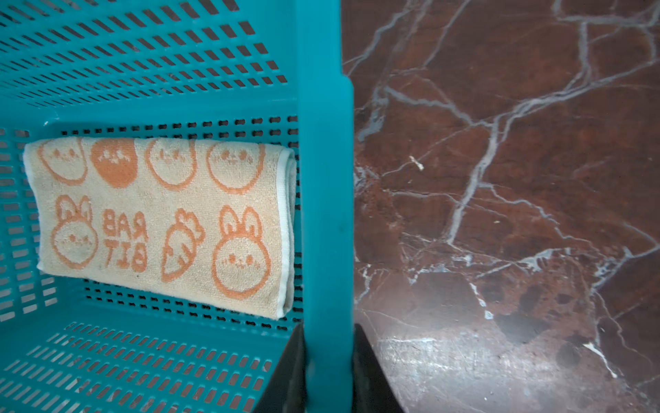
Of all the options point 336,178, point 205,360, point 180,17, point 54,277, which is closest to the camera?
point 336,178

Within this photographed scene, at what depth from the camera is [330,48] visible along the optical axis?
65mm

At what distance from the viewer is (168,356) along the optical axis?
192 mm

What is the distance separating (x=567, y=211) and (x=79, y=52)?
0.313m

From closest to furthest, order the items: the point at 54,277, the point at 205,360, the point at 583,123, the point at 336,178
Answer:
the point at 336,178
the point at 583,123
the point at 205,360
the point at 54,277

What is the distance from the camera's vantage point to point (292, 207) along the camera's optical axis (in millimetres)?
167

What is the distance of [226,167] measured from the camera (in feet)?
0.569

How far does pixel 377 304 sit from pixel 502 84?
0.164m

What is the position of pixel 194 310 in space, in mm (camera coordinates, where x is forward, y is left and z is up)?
(217, 126, -91)

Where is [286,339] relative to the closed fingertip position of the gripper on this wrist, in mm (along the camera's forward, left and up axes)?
(103, 35, -55)

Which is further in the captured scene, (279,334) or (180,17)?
(279,334)

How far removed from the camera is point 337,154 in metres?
0.069

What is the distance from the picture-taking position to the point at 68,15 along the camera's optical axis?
0.114 meters

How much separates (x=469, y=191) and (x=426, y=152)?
3.8cm

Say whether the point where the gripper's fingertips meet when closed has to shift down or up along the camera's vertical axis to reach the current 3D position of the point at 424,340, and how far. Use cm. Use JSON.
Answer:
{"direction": "down", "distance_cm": 4.5}

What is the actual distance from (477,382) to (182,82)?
0.297 meters

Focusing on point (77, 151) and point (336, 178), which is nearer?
point (336, 178)

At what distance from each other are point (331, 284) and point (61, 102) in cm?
28.6

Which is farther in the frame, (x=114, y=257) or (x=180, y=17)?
(x=114, y=257)

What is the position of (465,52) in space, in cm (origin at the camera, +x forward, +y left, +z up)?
(14.7, -8.7, 9.1)

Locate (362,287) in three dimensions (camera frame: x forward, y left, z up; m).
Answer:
(0.183, -0.026, -0.060)

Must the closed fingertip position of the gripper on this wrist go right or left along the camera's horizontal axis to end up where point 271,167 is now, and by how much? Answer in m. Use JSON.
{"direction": "left", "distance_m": 0.040}

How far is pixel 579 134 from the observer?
0.457 feet

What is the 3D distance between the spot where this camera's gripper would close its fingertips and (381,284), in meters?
0.095

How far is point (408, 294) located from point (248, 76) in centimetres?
18.4

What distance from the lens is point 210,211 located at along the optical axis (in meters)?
0.182

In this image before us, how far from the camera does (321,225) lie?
73mm
